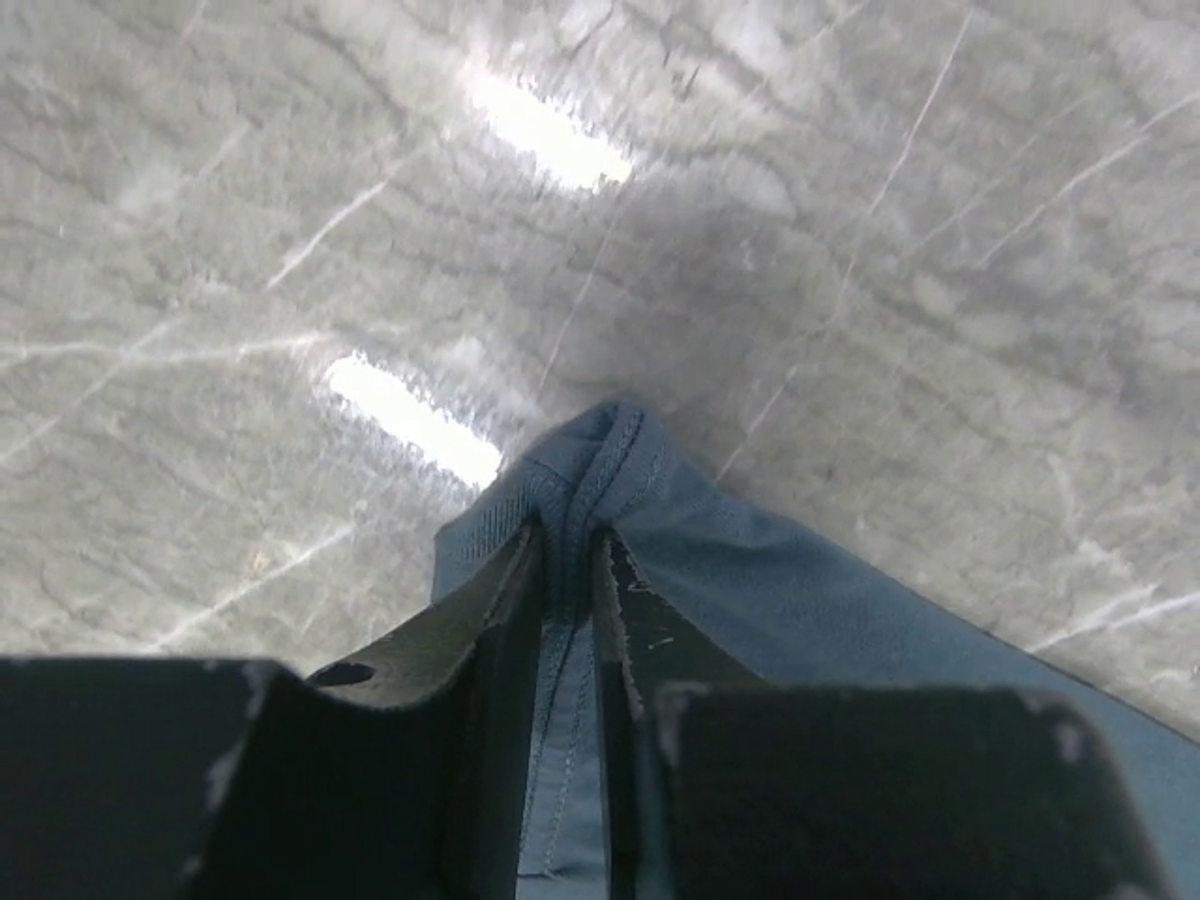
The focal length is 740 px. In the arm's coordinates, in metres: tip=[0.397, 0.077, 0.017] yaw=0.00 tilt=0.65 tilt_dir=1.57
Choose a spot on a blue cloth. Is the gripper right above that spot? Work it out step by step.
Blue cloth: pixel (801, 610)
Where the gripper would land: (568, 536)
Error right in the picture ~ 0.050 m
Error up in the picture ~ -0.017 m
Picture right, in the arm's axes = (cos(yaw), sin(yaw)) = (cos(0.00), sin(0.00)) = (1.000, 0.000)
Picture up, in the arm's axes = (-sin(yaw), cos(yaw)) = (0.000, 1.000)
Move = error right * picture right + error up * picture up = 0.050 * (1.000, 0.000) + (-0.017) * (0.000, 1.000) = (0.050, -0.017) m
Target = tip + move = (0.397, 0.077) + (0.050, -0.017) = (0.447, 0.060) m
Distance to move = sqrt(0.050**2 + (-0.017)**2) = 0.053 m
Lined up (within 0.02 m)? 0.053 >= 0.02, so no
